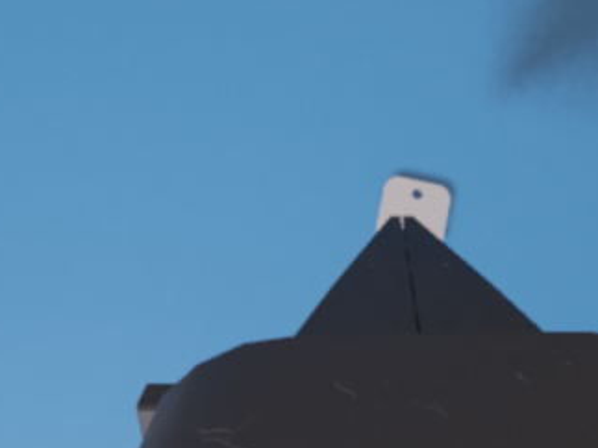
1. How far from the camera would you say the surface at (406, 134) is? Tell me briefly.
It's roughly 22.7 cm from the lens.
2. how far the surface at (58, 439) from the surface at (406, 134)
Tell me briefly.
Roughly 16.0 cm in a straight line.
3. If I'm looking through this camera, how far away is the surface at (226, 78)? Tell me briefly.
Somewhere near 23.3 cm.
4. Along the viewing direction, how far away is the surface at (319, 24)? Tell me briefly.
23.4 cm from the camera.
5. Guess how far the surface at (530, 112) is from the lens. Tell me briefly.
About 22.5 cm.
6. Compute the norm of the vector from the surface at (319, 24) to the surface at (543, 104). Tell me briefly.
I'd say 9.1 cm.
